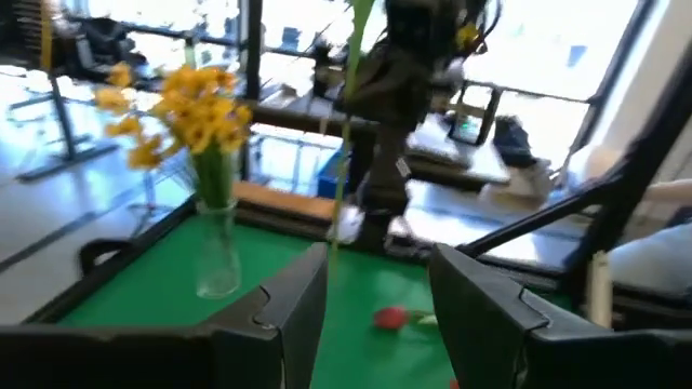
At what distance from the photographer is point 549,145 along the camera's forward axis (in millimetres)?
3169

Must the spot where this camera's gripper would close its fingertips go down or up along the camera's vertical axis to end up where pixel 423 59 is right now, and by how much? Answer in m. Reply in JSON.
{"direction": "up", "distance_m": 0.137}

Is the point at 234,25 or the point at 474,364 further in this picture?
the point at 234,25

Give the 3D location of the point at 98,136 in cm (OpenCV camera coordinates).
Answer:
(-206.6, -50.8, 286.2)

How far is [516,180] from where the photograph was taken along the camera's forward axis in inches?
119.14

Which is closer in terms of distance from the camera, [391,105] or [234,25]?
[391,105]

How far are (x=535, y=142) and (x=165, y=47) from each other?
3.426m

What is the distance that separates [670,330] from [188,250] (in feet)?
2.721

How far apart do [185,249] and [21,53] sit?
80.57 inches

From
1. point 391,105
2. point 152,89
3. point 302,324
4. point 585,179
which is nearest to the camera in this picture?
point 302,324

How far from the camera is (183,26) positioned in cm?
300.2

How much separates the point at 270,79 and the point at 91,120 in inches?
117.24

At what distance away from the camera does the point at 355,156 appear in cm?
94.1

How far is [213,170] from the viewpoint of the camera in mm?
417

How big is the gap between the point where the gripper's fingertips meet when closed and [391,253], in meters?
0.537

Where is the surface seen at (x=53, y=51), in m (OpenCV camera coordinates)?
(-1.496, -0.743, 1.754)

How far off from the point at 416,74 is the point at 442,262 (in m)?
0.229

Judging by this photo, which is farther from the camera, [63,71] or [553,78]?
[553,78]

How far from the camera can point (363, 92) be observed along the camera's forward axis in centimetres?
26.1

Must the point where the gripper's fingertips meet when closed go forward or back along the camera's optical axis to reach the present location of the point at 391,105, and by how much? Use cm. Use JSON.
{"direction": "forward", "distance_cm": 17.0}

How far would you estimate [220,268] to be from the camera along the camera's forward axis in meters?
0.489

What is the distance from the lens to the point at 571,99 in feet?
9.718

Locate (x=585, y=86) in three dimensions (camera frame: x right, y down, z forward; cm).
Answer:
(198.3, -93.4, 291.0)

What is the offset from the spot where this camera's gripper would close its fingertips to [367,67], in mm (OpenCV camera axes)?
(5, -129, 185)

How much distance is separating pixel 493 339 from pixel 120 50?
2.553m

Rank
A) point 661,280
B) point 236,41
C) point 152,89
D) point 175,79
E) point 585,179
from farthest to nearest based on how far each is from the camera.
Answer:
point 236,41 → point 585,179 → point 152,89 → point 661,280 → point 175,79

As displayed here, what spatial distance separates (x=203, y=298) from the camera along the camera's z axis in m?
0.497
